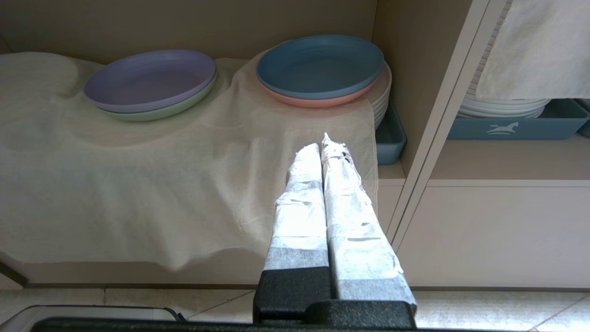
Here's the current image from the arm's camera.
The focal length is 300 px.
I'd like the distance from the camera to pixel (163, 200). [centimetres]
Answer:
42.1
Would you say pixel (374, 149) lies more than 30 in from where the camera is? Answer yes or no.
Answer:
No
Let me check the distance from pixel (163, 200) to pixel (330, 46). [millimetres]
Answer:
367
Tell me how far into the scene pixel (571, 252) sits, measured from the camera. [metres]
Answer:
0.542
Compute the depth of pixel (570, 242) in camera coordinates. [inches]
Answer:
20.4
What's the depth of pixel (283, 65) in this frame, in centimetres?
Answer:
48.7
